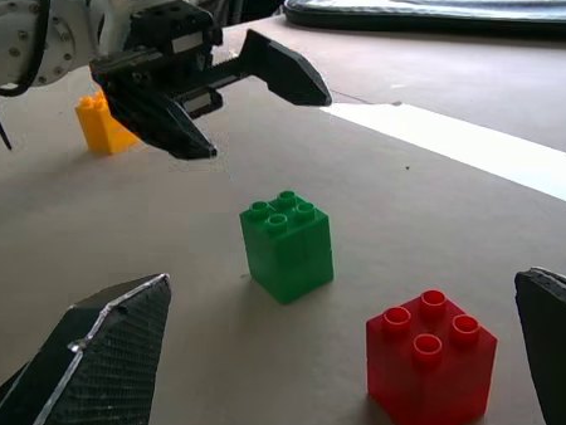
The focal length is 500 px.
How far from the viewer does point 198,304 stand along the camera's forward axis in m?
0.244

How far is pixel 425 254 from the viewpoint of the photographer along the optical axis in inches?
9.99

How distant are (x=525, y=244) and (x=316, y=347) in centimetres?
12.4

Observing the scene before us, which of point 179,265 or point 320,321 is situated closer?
point 320,321

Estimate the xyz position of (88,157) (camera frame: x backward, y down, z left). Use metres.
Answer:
(-0.427, -0.046, 0.163)

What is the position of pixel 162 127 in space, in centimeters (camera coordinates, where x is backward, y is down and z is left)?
(-25.9, -4.3, 6.1)

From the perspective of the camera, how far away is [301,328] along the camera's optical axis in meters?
0.221

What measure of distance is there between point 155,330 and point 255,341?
132 millimetres

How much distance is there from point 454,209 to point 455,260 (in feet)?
0.165

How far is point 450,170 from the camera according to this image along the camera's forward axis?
328mm

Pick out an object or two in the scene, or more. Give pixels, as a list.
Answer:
- yellow cube (106,122)

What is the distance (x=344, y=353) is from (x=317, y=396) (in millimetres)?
24

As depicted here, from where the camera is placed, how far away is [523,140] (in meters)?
0.353

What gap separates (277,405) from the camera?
186mm

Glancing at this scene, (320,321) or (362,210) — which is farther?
(362,210)

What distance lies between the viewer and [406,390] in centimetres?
15.9

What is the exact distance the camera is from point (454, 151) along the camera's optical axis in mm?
351

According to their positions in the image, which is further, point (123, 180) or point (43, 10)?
point (123, 180)
